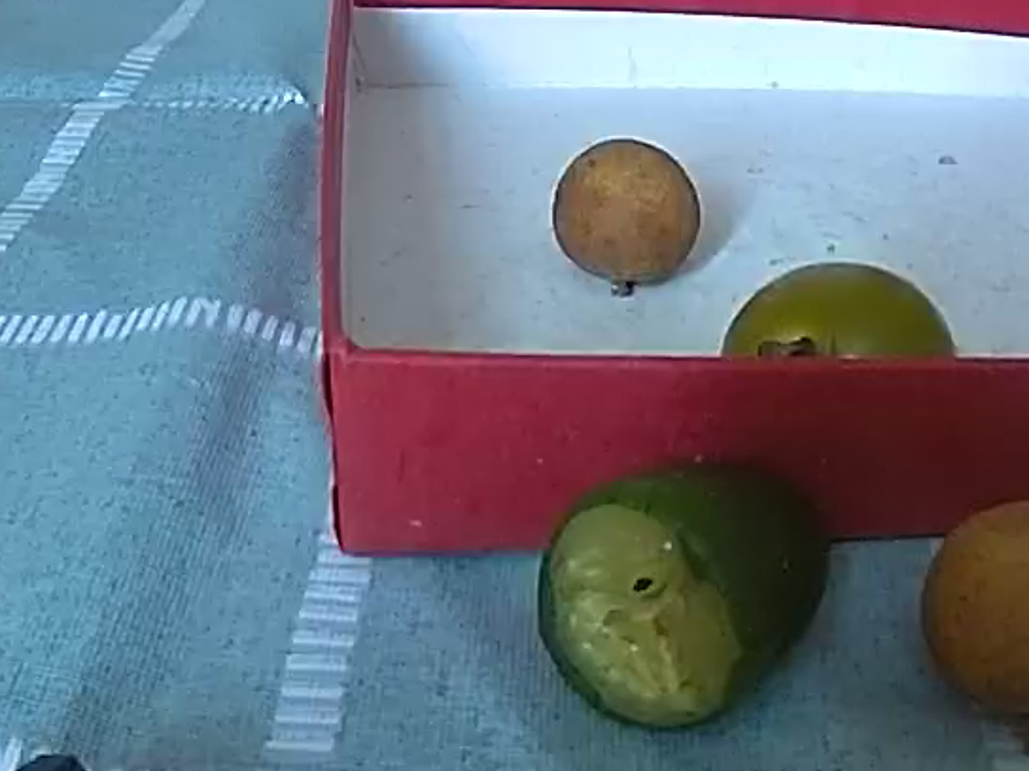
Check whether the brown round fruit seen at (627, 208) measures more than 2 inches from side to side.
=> no
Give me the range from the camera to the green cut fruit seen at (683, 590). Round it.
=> Close to 6 inches.
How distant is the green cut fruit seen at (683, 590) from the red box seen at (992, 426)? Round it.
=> My estimate is 2 inches.
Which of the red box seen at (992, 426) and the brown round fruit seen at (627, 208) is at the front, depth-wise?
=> The closer one is the red box.
